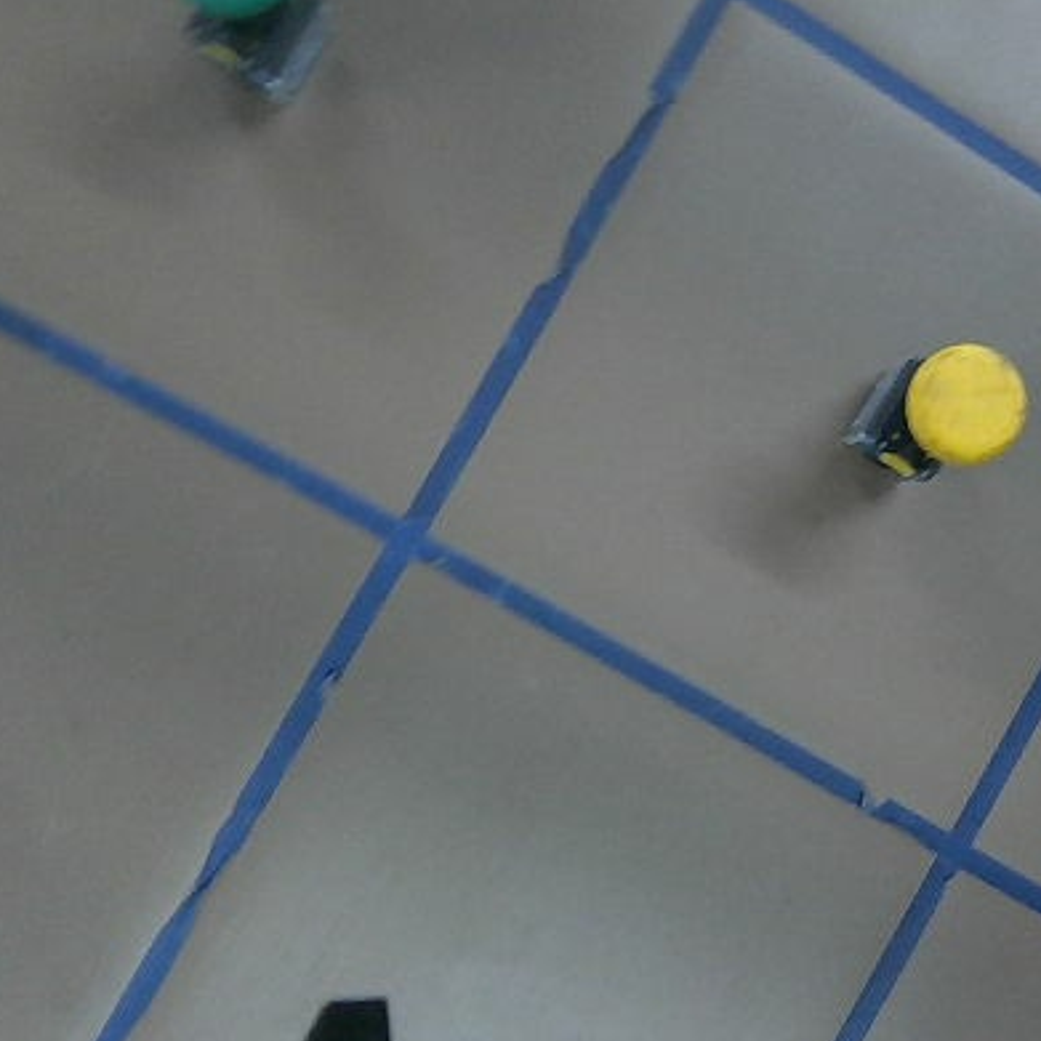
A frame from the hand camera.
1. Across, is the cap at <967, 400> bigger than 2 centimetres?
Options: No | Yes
Yes
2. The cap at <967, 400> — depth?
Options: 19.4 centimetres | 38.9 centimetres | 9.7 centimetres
38.9 centimetres
